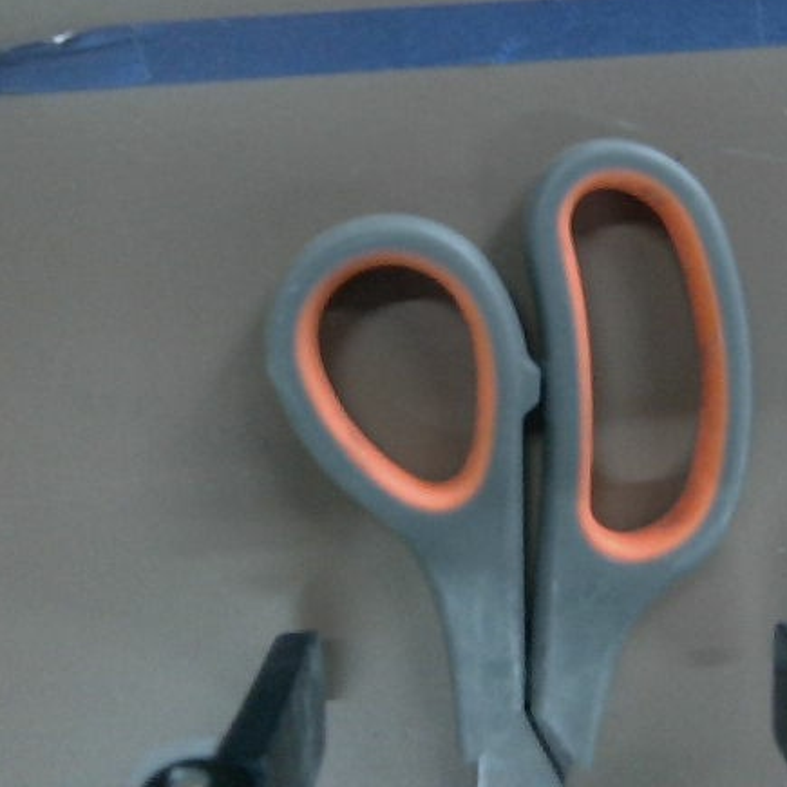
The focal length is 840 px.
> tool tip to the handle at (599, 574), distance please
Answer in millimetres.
Looks like 28 mm.
